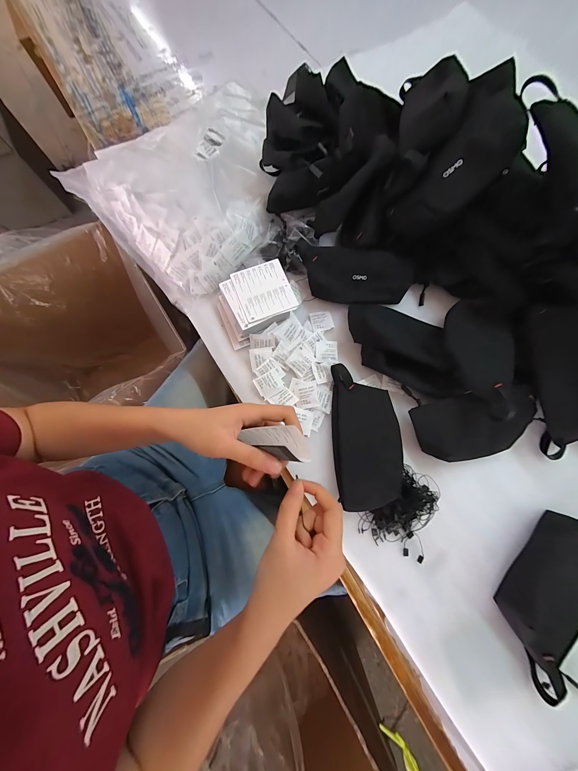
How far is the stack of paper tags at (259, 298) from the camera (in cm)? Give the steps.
Opposite edges: (220, 313), (287, 278)
Physical size ≈ 13.4 cm
Apparent size = sqrt((287 - 220)^2 + (313 - 278)^2) = 76 px
Focal length ≈ 250 px
Depth = focal length * physical size / apparent size = 250 * 13.4 / 76 = 44.1 cm
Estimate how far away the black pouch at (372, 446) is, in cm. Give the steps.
Opposite edges: (342, 364), (356, 512)
Physical size ≈ 23.1 cm
Apparent size = sqrt((356 - 342)^2 + (512 - 364)^2) = 149 px
Depth = focal length * physical size / apparent size = 250 * 23.1 / 149 = 38.8 cm
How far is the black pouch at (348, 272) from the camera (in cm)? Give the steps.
Opposite edges: (304, 266), (413, 282)
Physical size ≈ 19.9 cm
Apparent size = sqrt((413 - 304)^2 + (282 - 266)^2) = 110 px
Depth = focal length * physical size / apparent size = 250 * 19.9 / 110 = 45.2 cm
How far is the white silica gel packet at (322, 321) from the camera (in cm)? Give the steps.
Opposite edges: (309, 321), (333, 321)
Physical size ≈ 4.3 cm
Apparent size = 333 - 309 = 24 px
Depth = focal length * physical size / apparent size = 250 * 4.3 / 24 = 44.8 cm
